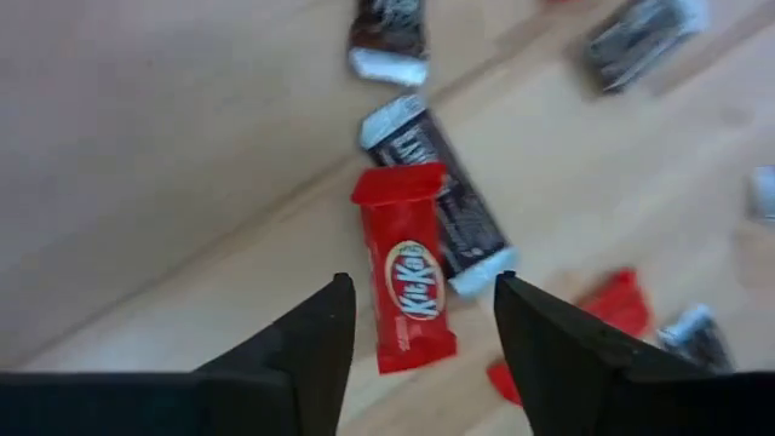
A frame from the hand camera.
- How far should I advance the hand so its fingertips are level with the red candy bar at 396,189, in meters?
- 0.051 m
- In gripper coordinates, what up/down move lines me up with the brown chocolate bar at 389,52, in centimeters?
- up: 6.5 cm
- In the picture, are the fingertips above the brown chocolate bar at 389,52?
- no
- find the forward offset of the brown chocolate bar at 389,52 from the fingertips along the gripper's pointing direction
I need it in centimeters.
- 7.1 cm
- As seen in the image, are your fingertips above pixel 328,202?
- no
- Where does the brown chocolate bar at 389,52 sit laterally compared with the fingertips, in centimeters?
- left: 1.1 cm
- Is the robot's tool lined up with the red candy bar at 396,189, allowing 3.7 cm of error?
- yes
